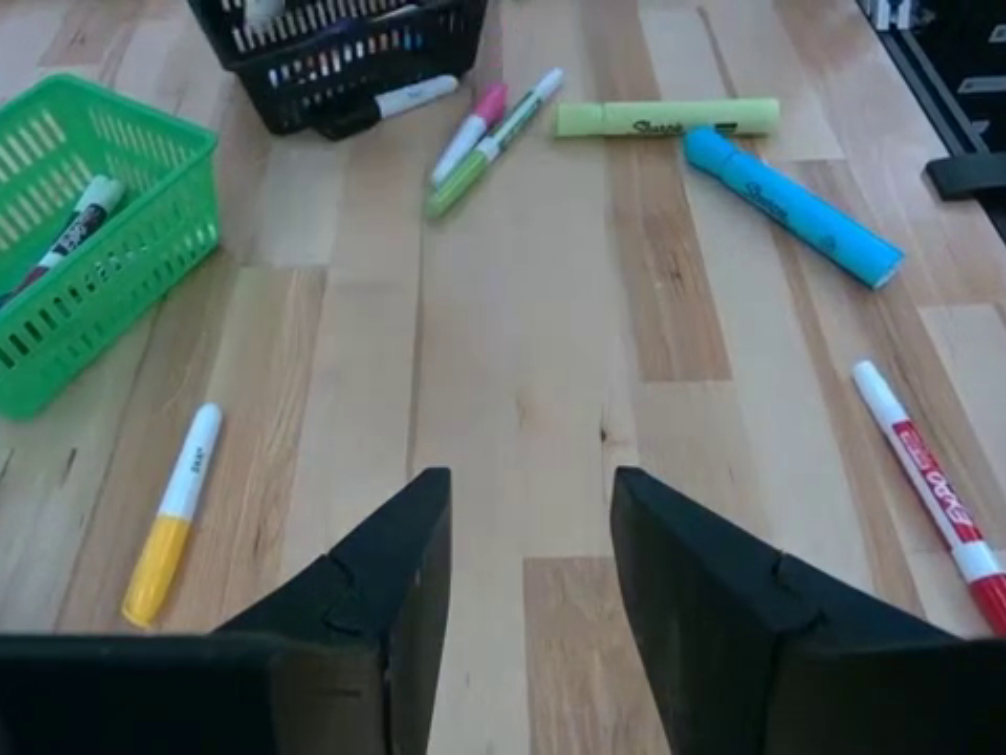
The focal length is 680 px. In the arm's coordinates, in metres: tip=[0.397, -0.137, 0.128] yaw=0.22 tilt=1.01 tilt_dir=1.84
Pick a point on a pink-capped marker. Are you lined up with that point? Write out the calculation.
Pink-capped marker: pixel (491, 108)
Spot straight below the gripper: (542, 702)
Error right in the picture ≈ -0.010 m
Error up in the picture ≈ 0.295 m
Picture right, in the arm's axes = (cos(yaw), sin(yaw)) = (cos(0.22), sin(0.22)) = (0.976, 0.218)
Picture up, in the arm's axes = (-sin(yaw), cos(yaw)) = (-0.218, 0.976)
Move = error right · picture right + error up · picture up = -0.010 · (0.976, 0.218) + 0.295 · (-0.218, 0.976) = (-0.074, 0.286) m
Goal = tip + move = (0.397, -0.137) + (-0.074, 0.286) = (0.323, 0.149) m
Distance to move = √((-0.074)² + 0.286²) = 0.295 m
Lined up (within 0.02 m)? 0.295 ≥ 0.02, so no
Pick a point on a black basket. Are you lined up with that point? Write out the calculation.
Black basket: pixel (309, 59)
Spot straight below the gripper: (542, 702)
Error right in the picture ≈ -0.102 m
Error up in the picture ≈ 0.295 m
Picture right, in the arm's axes = (cos(yaw), sin(yaw)) = (cos(0.22), sin(0.22)) = (0.976, 0.218)
Picture up, in the arm's axes = (-sin(yaw), cos(yaw)) = (-0.218, 0.976)
Move = error right · picture right + error up · picture up = -0.102 · (0.976, 0.218) + 0.295 · (-0.218, 0.976) = (-0.164, 0.266) m
Goal = tip + move = (0.397, -0.137) + (-0.164, 0.266) = (0.233, 0.129) m
Distance to move = √((-0.164)² + 0.266²) = 0.312 m
Lined up (within 0.02 m)? 0.312 ≥ 0.02, so no
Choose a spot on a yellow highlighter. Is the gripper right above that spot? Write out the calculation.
Yellow highlighter: pixel (156, 573)
Spot straight below the gripper: (542, 702)
Error right in the picture ≈ -0.131 m
Error up in the picture ≈ 0.041 m
Picture right, in the arm's axes = (cos(yaw), sin(yaw)) = (cos(0.22), sin(0.22)) = (0.976, 0.218)
Picture up, in the arm's axes = (-sin(yaw), cos(yaw)) = (-0.218, 0.976)
Move = error right · picture right + error up · picture up = -0.131 · (0.976, 0.218) + 0.041 · (-0.218, 0.976) = (-0.137, 0.011) m
Goal = tip + move = (0.397, -0.137) + (-0.137, 0.011) = (0.260, -0.126) m
Distance to move = √((-0.137)² + 0.011²) = 0.137 m
Lined up (within 0.02 m)? 0.137 ≥ 0.02, so no
